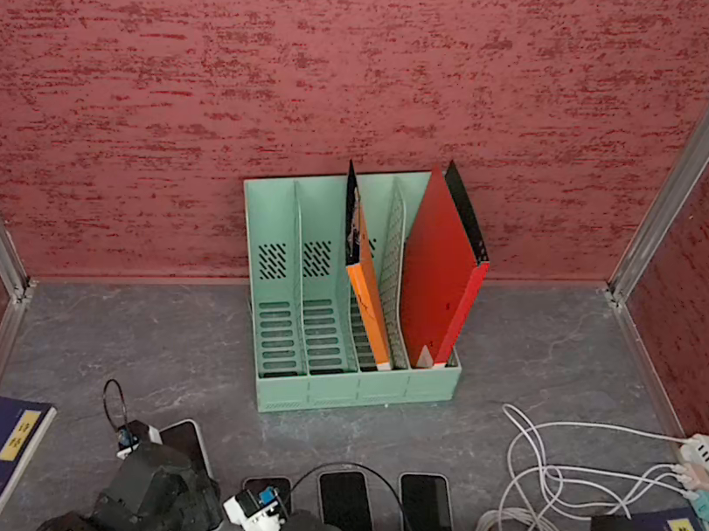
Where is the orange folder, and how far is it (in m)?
(358, 262), 0.829 m
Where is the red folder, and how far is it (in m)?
(441, 298), 0.914 m
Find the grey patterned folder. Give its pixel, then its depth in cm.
(396, 215), 104.9 cm
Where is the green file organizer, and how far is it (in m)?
(313, 350), 1.128 m
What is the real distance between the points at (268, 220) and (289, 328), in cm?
21.2
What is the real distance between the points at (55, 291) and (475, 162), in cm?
81.1
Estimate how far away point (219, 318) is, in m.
1.182
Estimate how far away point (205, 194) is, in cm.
110.8
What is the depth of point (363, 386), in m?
1.010
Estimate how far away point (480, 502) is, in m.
0.950
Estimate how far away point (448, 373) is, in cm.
100.0
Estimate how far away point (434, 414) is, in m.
1.047
